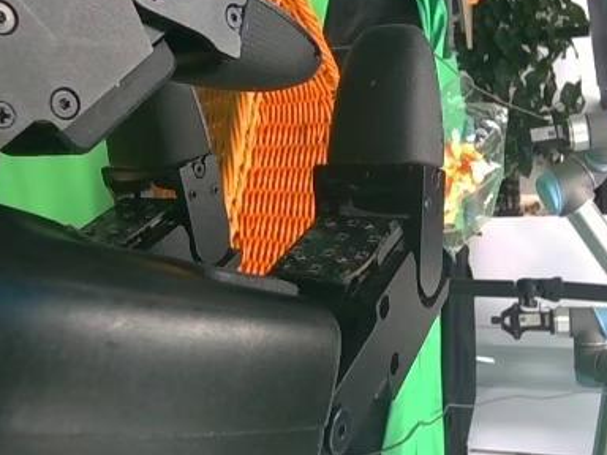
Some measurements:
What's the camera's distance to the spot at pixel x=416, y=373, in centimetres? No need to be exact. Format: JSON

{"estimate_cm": 93}

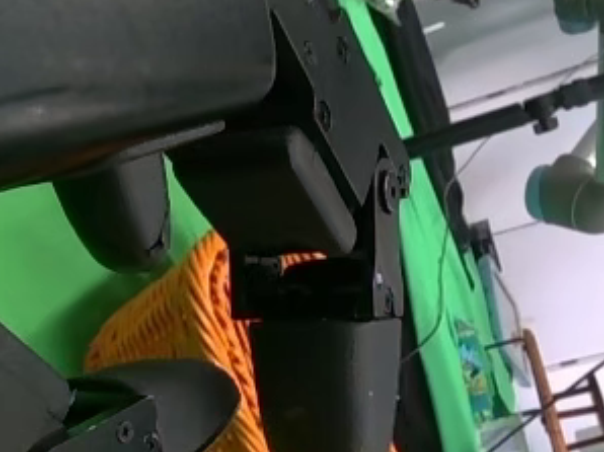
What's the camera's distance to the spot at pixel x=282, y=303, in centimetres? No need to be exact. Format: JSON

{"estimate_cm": 14}

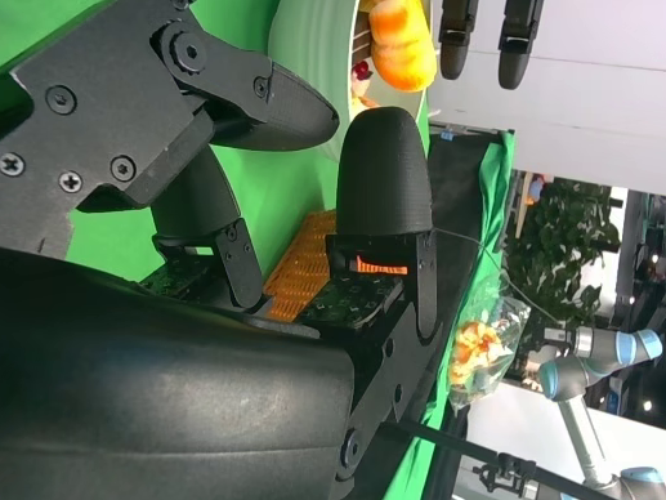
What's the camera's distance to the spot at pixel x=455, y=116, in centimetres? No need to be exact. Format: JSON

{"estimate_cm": 283}

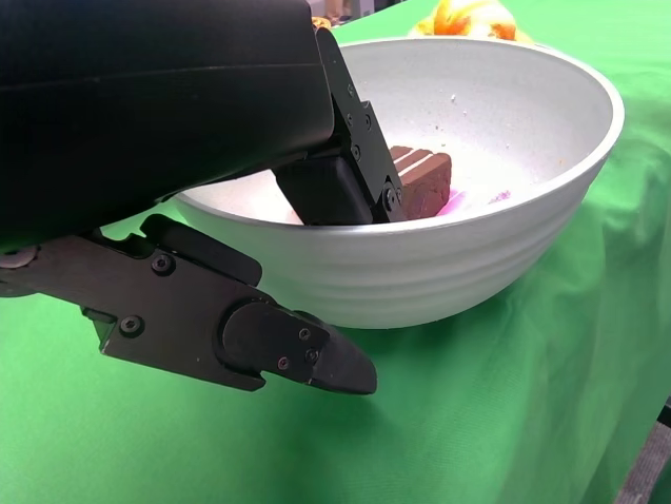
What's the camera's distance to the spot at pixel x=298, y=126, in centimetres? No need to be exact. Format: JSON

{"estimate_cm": 8}

